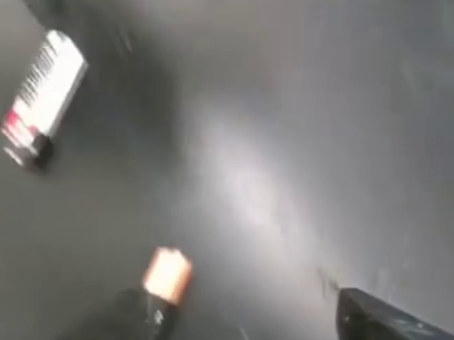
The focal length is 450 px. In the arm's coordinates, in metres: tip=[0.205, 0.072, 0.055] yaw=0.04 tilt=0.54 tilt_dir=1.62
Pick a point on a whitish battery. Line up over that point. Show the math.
Whitish battery: pixel (40, 97)
Going straight down, the gripper lands at: (227, 309)
Offset right in the picture ~ -0.072 m
Offset up in the picture ~ 0.080 m
Picture right, in the arm's axes = (cos(yaw), sin(yaw)) = (cos(0.04), sin(0.04)) = (0.999, 0.040)
Picture up, in the arm's axes = (-sin(yaw), cos(yaw)) = (-0.040, 0.999)
Move = offset right * picture right + offset up * picture up = -0.072 * (0.999, 0.040) + 0.080 * (-0.040, 0.999) = (-0.075, 0.077) m
Target = tip + move = (0.205, 0.072) + (-0.075, 0.077) = (0.130, 0.149) m
Distance to move = sqrt((-0.075)**2 + 0.077**2) = 0.107 m
Lined up before moving (within 0.02 m)? 0.107 >= 0.02, so no
